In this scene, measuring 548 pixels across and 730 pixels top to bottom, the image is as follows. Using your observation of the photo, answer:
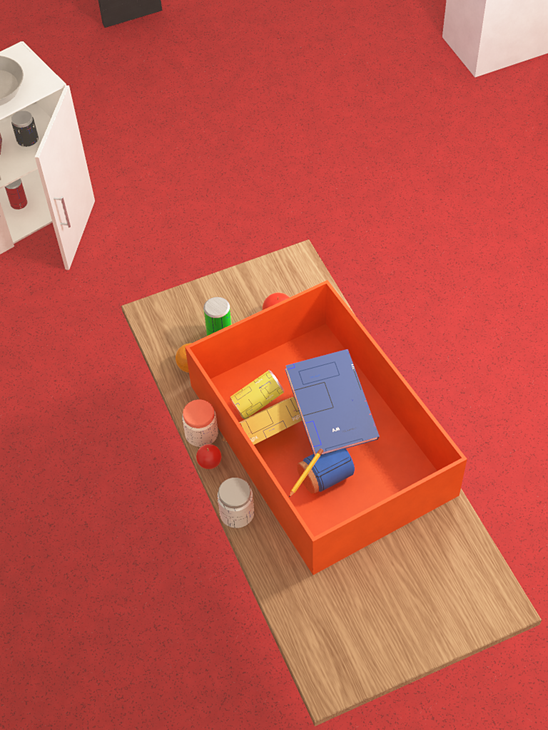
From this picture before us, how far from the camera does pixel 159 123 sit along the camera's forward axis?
470.6 cm

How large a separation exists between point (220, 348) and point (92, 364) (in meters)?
1.270

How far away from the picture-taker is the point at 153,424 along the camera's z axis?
3882 millimetres

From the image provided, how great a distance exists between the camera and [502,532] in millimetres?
3617

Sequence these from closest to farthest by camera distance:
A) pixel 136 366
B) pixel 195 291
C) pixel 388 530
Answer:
1. pixel 388 530
2. pixel 195 291
3. pixel 136 366

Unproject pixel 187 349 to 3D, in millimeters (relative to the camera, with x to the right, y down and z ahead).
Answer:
(-208, -37, 2786)

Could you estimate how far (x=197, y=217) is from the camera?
4.407 m

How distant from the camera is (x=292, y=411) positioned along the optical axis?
277.2 centimetres

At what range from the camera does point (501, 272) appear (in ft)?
13.821

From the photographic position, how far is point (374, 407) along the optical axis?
2.876m

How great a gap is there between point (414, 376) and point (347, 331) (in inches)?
43.52

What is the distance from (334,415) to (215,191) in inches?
77.52

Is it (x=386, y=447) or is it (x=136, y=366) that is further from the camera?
(x=136, y=366)

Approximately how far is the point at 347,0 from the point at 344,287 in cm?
162.0

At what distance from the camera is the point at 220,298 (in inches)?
115.53

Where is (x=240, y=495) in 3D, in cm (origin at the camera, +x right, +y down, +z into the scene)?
(-7.5, 29.4, 262.6)

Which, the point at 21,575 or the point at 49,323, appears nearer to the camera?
the point at 21,575
